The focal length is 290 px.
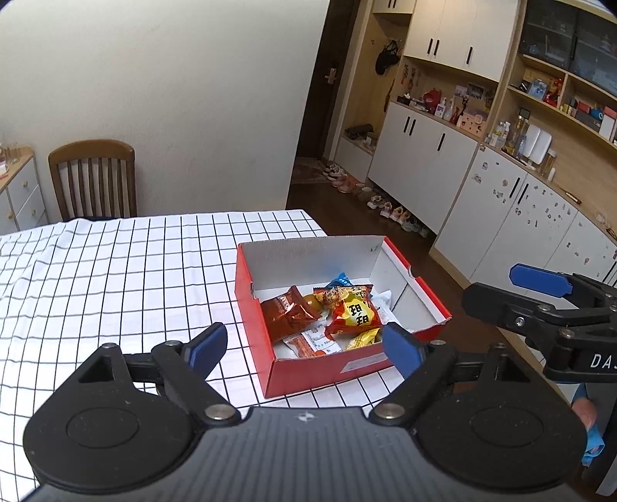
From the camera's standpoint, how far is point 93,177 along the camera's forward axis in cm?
93.7

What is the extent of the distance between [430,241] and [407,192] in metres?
0.442

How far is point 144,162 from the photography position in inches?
41.00

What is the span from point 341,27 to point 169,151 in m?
2.386

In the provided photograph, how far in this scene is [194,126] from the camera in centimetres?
105.4

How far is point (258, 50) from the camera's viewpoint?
3.093 feet

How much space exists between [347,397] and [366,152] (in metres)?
2.565

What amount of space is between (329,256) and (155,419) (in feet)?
1.505

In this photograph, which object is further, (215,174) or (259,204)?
(259,204)

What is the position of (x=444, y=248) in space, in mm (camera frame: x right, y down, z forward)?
(1008, -70, 1934)

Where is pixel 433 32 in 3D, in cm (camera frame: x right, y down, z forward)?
(97.8, -172.4, 154.0)

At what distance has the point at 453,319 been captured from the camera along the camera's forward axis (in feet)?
5.186

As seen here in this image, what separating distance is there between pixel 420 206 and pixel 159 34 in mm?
2034

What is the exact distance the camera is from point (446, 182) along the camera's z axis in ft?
6.023

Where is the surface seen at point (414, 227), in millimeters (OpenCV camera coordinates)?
(895, -251, 2261)

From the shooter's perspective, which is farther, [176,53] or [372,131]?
[372,131]

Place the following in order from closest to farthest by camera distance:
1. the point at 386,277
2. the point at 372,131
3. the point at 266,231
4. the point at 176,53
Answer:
1. the point at 386,277
2. the point at 266,231
3. the point at 176,53
4. the point at 372,131

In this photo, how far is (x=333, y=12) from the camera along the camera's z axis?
2074mm

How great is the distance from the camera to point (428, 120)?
186.8 cm

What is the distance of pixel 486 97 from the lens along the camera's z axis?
164.4cm

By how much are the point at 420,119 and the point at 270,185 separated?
1383 mm

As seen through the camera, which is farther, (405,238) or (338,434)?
(405,238)

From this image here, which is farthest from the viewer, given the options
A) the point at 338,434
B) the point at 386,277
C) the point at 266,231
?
the point at 266,231
